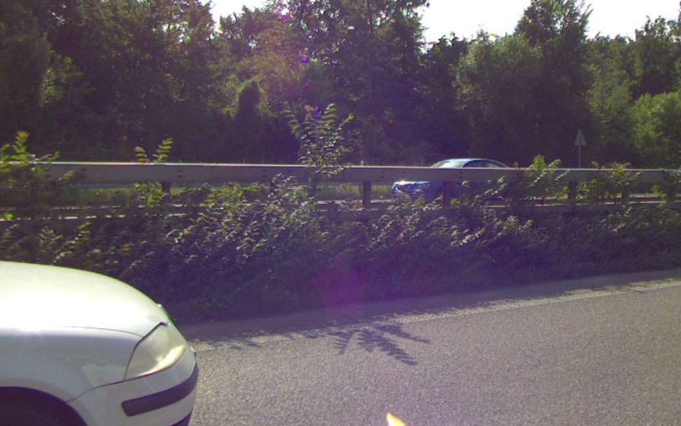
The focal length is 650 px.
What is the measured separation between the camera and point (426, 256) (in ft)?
25.0

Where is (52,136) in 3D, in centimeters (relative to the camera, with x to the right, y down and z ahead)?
(-1359, -347, 3017)

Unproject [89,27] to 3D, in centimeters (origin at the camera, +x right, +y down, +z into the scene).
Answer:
(-1411, -999, 3551)

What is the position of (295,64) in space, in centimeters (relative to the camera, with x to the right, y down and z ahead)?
(-278, -869, 3902)

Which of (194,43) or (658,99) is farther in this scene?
(658,99)

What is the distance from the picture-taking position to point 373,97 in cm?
4530

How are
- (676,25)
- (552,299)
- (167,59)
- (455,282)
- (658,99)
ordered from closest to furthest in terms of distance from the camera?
(552,299), (455,282), (167,59), (658,99), (676,25)

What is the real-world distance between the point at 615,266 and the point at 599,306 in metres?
2.79

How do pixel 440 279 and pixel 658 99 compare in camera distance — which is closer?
pixel 440 279

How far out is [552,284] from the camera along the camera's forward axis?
7.89m

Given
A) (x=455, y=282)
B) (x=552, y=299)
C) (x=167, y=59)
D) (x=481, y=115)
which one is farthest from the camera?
(x=481, y=115)

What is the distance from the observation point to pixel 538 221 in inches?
368

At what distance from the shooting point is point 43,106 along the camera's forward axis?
30284 millimetres

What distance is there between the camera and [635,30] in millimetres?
72171

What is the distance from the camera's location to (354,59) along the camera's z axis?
143ft

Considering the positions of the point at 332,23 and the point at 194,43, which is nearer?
the point at 194,43

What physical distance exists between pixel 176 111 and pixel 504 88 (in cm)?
2019

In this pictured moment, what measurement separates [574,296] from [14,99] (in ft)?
94.9

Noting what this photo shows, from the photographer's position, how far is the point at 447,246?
7.77m

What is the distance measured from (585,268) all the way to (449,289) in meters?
2.54

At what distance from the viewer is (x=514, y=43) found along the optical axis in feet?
134

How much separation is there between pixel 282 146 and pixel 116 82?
31.1 feet

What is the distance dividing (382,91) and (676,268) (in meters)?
38.9
